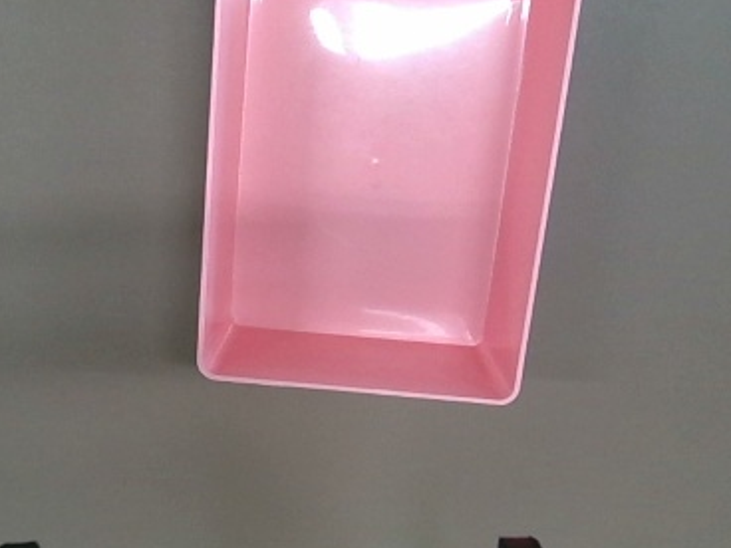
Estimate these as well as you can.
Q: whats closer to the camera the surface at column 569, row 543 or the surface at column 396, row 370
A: surface at column 396, row 370
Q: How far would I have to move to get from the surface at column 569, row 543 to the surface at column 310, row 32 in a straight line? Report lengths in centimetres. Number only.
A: 51.5
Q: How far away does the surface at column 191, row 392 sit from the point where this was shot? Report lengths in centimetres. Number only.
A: 67.7
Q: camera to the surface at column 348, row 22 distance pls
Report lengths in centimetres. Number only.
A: 60.3
